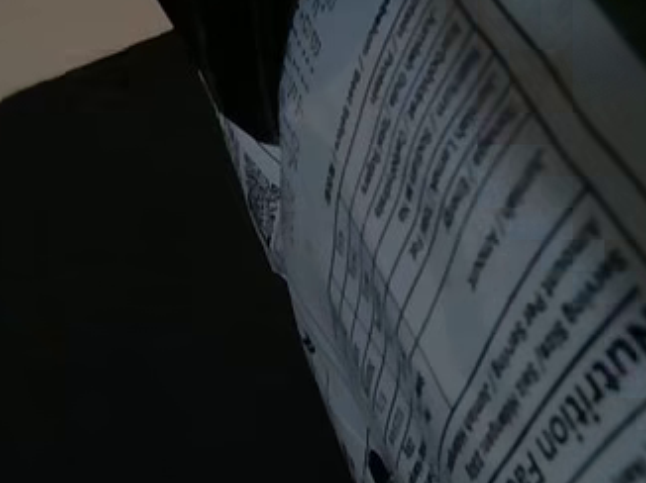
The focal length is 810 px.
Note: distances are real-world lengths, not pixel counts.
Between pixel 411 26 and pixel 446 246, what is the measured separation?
0.020m

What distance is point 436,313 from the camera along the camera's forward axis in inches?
2.95

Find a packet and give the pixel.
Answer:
(557, 388)

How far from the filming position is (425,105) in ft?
0.228

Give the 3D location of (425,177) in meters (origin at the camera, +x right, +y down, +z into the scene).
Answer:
(0.009, -0.006, 0.071)

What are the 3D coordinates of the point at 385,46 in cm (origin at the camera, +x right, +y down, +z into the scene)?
(0.6, -1.8, 7.1)

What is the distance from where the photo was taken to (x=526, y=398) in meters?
0.070

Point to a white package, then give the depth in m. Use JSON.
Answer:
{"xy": [538, 329], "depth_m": 0.069}

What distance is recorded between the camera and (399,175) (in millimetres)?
74

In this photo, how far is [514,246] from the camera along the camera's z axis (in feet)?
0.224

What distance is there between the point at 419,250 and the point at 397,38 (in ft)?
0.064

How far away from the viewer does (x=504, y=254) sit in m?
0.068

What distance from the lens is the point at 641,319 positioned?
6.7 centimetres

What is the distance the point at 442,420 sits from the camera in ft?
0.260
